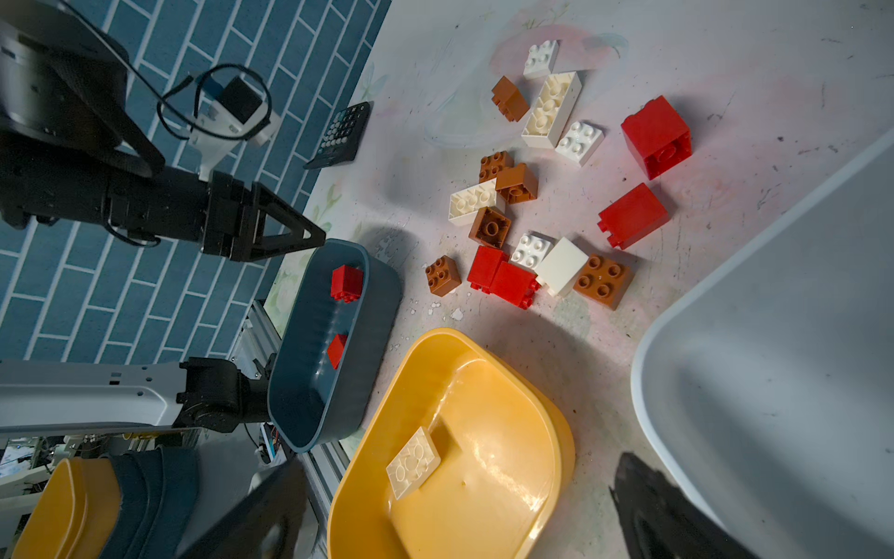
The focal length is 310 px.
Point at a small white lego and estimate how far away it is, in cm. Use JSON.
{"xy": [582, 140], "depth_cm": 29.6}
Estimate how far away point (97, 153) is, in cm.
21.2
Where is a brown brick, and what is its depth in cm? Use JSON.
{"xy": [442, 274], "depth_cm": 35.4}
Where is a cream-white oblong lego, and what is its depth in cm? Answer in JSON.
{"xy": [417, 459], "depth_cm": 31.9}
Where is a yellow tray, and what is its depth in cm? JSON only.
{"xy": [479, 509], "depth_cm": 28.1}
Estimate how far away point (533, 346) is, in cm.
28.9
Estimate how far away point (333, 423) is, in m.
0.364
